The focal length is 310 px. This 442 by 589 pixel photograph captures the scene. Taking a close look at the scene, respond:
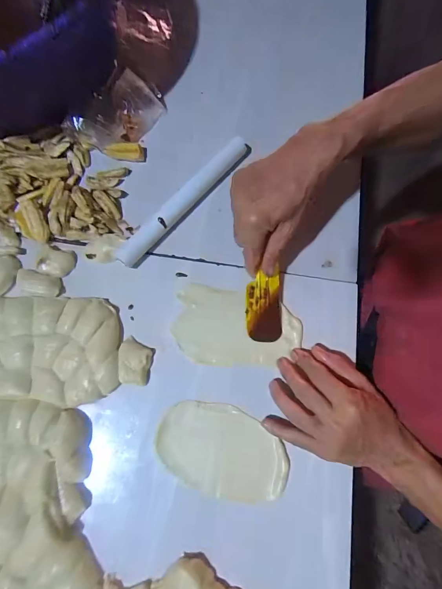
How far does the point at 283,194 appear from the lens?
11.17 inches

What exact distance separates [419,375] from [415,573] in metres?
0.743

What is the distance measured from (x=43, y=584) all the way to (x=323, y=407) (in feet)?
1.026

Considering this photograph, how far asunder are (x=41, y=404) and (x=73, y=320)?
9.4 cm

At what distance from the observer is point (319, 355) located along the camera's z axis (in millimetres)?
340

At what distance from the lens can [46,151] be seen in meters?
0.411

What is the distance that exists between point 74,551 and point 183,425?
0.504 feet

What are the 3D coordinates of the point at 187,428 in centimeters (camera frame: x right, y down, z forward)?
(-3.6, 14.7, 33.9)

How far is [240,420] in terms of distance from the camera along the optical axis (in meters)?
0.346

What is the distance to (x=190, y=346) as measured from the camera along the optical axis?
1.185 feet

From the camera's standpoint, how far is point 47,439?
0.319 m

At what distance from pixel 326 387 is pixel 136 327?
0.226m

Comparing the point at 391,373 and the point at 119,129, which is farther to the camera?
the point at 119,129

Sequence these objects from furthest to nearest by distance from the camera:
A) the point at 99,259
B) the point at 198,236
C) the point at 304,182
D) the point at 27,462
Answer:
the point at 198,236, the point at 99,259, the point at 27,462, the point at 304,182

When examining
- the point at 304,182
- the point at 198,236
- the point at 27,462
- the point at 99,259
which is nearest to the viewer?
the point at 304,182

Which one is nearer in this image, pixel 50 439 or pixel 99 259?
pixel 50 439

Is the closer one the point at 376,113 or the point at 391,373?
the point at 376,113

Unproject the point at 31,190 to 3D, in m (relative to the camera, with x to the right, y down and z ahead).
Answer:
(-0.246, -0.135, 0.400)

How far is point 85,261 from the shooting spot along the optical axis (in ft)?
1.268

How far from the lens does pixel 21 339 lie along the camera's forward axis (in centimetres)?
35.0

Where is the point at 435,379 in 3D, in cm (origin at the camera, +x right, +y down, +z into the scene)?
(18.8, 7.5, 26.9)

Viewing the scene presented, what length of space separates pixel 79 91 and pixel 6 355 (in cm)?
37.3

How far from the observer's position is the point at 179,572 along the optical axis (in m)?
0.294
